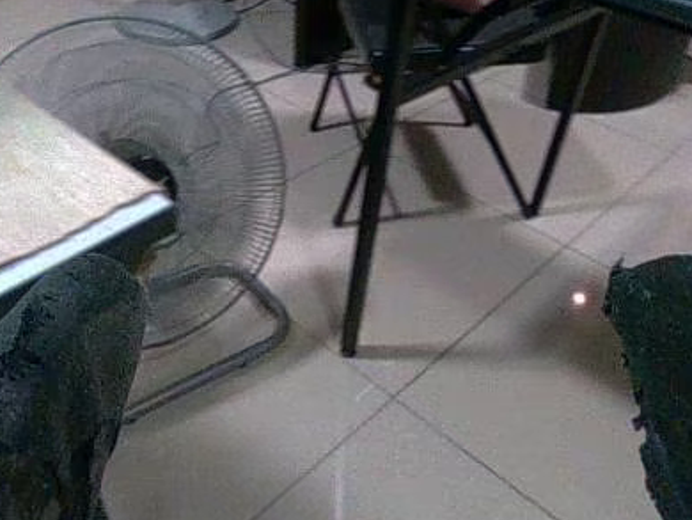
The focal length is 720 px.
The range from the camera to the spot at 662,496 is 9.1cm.
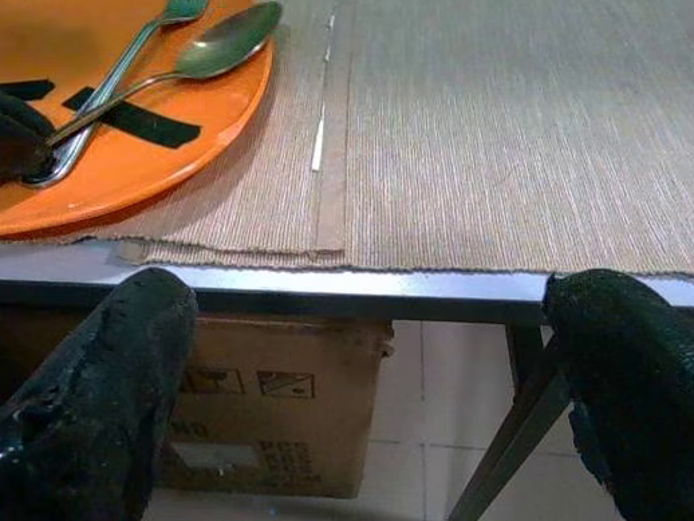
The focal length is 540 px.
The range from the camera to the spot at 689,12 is 31.8cm.
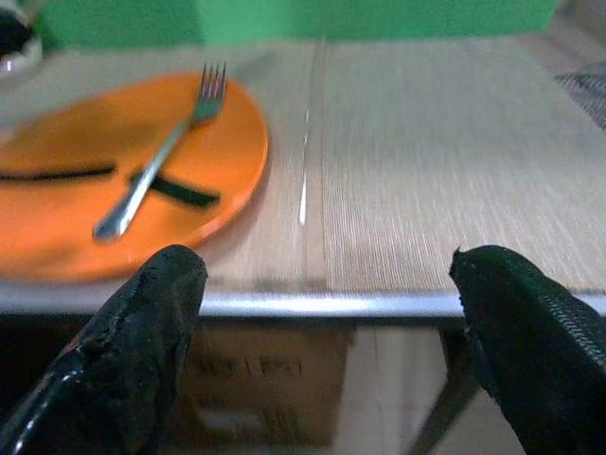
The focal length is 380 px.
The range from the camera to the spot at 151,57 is 44.4cm.
